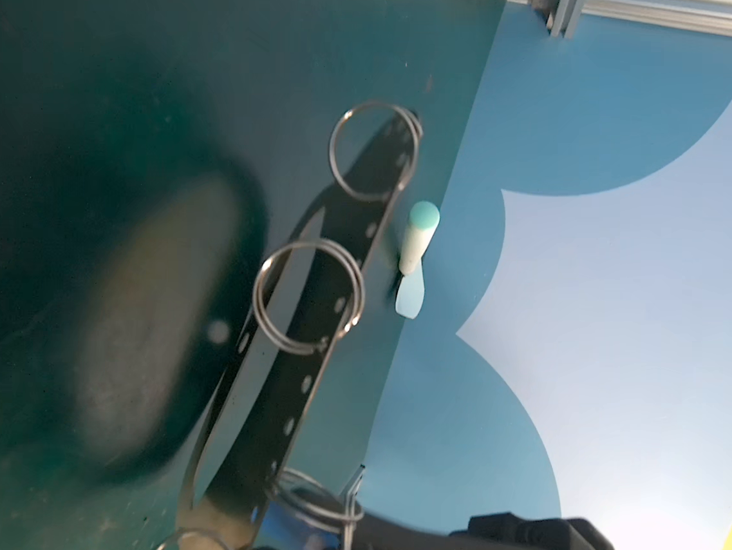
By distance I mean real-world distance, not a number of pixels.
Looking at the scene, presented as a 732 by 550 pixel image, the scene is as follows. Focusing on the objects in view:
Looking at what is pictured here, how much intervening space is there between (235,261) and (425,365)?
0.557 metres

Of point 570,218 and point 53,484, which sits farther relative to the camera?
point 570,218

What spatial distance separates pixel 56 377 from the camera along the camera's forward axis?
0.298 feet

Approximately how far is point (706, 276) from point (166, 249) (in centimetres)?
69.5

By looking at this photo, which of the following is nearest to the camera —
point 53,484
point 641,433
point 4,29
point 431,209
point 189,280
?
point 4,29

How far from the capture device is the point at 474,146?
659mm

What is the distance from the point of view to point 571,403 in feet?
2.062

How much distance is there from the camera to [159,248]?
0.112 m

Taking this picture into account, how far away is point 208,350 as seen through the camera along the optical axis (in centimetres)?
14.8

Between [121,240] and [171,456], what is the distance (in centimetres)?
8.1

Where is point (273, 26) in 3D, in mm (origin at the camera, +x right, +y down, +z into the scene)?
(-28, -68, 134)

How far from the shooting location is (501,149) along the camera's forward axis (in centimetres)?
65.2

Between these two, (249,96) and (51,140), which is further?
(249,96)

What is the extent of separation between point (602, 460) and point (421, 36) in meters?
0.595

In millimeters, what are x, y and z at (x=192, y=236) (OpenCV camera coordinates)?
(-50, -9, 123)

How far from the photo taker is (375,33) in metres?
0.211

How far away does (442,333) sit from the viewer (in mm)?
666
